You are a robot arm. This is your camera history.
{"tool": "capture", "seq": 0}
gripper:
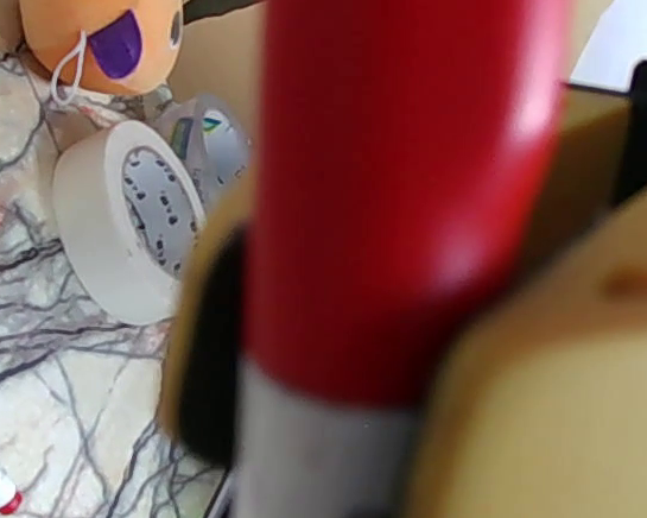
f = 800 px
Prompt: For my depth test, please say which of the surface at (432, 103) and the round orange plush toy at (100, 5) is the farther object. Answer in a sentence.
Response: Looking at the surface at (432, 103) and the round orange plush toy at (100, 5), the one further back is the round orange plush toy at (100, 5).

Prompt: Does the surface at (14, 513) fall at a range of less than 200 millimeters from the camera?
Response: No.

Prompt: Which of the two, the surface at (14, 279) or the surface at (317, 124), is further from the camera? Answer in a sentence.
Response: Of the surface at (14, 279) and the surface at (317, 124), the more remote from the camera is the surface at (14, 279).

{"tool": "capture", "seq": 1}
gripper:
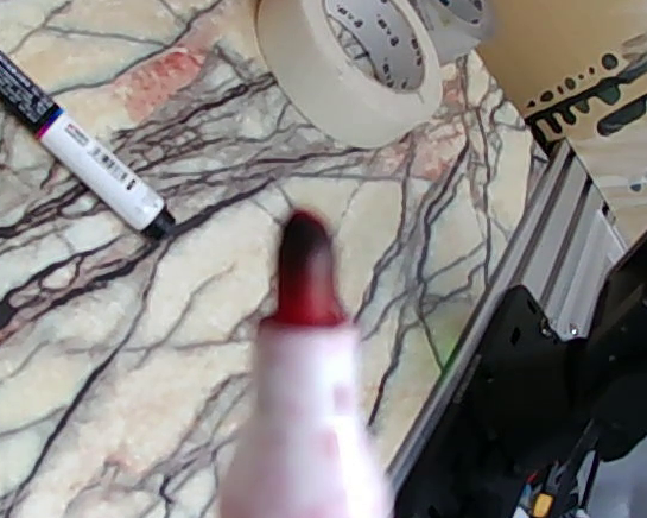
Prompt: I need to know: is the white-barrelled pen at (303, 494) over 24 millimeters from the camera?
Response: Yes.

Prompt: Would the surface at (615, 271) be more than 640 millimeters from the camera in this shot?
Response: No.

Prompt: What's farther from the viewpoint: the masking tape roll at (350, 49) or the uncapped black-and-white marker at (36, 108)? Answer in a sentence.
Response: In this photo, of the masking tape roll at (350, 49) and the uncapped black-and-white marker at (36, 108), the more distant one is the masking tape roll.

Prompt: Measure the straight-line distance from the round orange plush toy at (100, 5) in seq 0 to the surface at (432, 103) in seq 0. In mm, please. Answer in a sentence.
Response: The round orange plush toy at (100, 5) in seq 0 and the surface at (432, 103) in seq 0 are 389 millimeters apart.

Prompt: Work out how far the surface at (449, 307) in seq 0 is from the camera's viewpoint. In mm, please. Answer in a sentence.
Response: The photo places the surface at (449, 307) in seq 0 at a depth of 39 millimeters.

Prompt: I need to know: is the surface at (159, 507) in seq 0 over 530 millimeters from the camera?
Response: No.

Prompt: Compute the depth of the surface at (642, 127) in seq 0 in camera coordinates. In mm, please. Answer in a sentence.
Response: The distance between the lens and the surface at (642, 127) in seq 0 is 93 millimeters.

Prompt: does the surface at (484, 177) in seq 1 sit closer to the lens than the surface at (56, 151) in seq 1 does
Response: No.

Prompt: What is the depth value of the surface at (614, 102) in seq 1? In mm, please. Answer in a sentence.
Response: The camera sees the surface at (614, 102) in seq 1 at a depth of 634 millimeters.

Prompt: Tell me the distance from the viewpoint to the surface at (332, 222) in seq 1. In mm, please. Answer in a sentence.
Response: The distance from the camera to the surface at (332, 222) in seq 1 is 408 millimeters.

